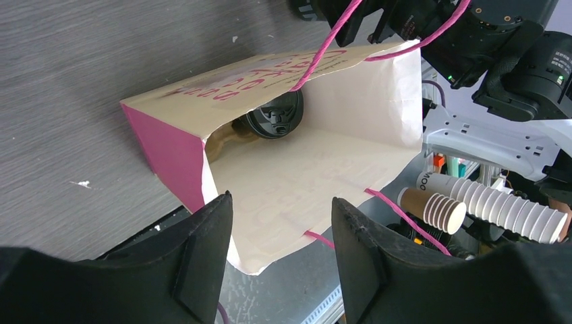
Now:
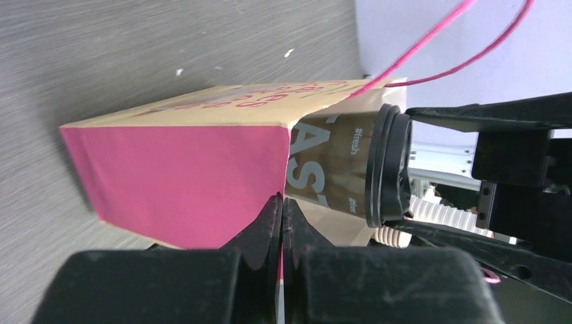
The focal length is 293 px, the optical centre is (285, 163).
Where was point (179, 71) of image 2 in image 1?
[234, 38]
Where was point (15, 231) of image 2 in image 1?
[104, 163]
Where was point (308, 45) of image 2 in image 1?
hidden
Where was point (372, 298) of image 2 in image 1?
on the gripper
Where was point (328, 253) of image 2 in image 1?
on the gripper
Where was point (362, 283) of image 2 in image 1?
on the gripper
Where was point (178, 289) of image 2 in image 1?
on the gripper
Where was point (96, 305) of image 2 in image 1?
on the gripper
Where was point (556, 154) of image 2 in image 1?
moved
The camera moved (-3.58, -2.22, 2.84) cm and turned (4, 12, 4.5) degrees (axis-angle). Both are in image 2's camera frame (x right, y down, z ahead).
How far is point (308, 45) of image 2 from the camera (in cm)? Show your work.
Same point in image 1: hidden, so can't triangulate
Depth by eye ~ 58.7 cm
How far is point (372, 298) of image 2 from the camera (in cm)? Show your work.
Same point in image 1: it moves with the camera, so can't triangulate
Depth by eye ~ 3.0 cm
